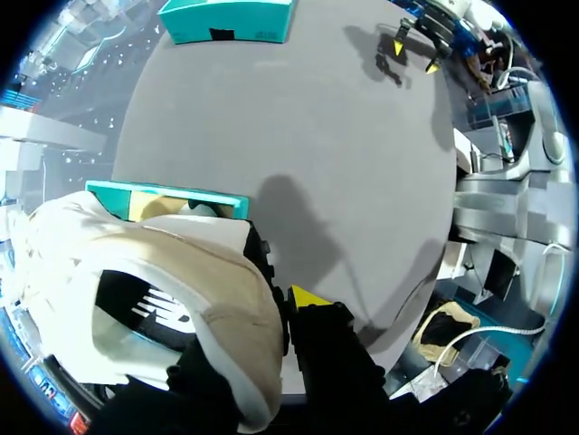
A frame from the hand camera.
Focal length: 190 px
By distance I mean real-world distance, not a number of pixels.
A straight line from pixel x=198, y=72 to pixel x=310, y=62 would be 26.6 centimetres long.
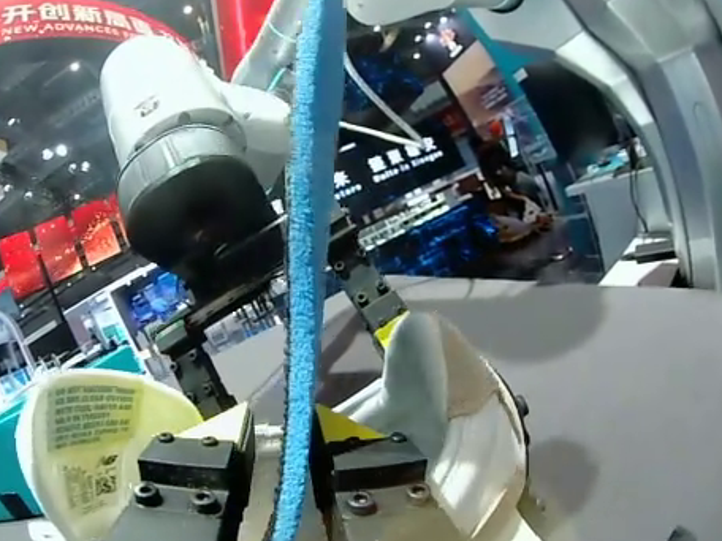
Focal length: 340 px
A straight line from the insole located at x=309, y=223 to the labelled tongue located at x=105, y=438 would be 10.0 centimetres long.
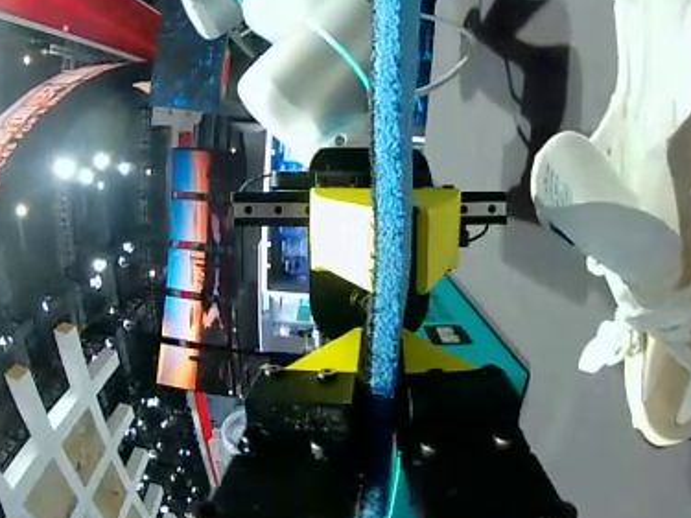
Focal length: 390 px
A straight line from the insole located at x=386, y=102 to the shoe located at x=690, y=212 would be 13.2 centimetres long.
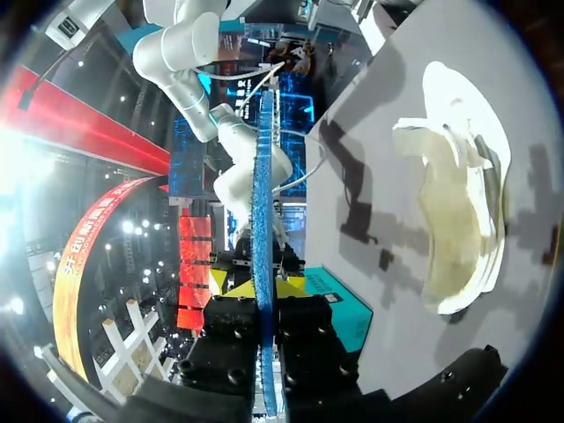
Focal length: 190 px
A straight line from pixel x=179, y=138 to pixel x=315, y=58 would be 251.7 centimetres long.
